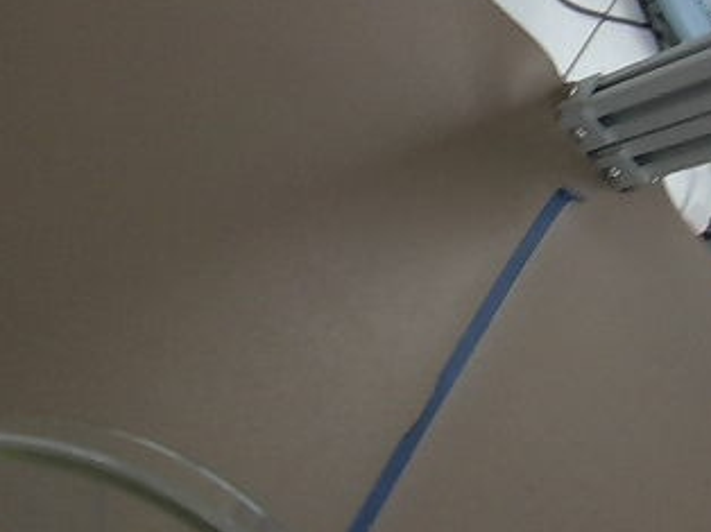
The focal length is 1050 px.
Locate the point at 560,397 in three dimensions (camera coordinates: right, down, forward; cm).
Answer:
(11.3, 7.2, 59.0)

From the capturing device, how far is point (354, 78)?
547 millimetres

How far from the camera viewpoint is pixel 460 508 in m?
0.54

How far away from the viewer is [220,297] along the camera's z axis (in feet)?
1.59

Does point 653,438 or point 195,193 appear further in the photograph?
point 653,438

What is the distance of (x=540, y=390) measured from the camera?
1.913 feet

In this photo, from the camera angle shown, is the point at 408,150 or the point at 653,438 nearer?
the point at 408,150

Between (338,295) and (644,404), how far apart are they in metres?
0.22

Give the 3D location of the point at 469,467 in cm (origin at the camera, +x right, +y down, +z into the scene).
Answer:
(5.9, 10.4, 54.9)

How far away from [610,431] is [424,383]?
0.436ft

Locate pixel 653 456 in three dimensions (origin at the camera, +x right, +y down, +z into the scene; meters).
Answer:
(0.173, 0.110, 0.625)

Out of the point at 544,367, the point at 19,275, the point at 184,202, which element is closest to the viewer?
the point at 19,275

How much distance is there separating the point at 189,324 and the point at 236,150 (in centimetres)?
8.9

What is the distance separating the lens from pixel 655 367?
0.64 metres

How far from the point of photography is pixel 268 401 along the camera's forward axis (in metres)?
0.49

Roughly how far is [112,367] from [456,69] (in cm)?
26.1

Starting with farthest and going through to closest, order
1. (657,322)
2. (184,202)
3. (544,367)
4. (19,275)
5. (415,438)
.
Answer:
(657,322)
(544,367)
(415,438)
(184,202)
(19,275)

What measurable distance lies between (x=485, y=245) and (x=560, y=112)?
0.326ft

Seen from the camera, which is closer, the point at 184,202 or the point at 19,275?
the point at 19,275

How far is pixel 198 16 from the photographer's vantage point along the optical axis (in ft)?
1.64

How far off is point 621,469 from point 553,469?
52 millimetres

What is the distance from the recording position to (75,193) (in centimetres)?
45.4

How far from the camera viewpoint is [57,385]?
43.6 cm
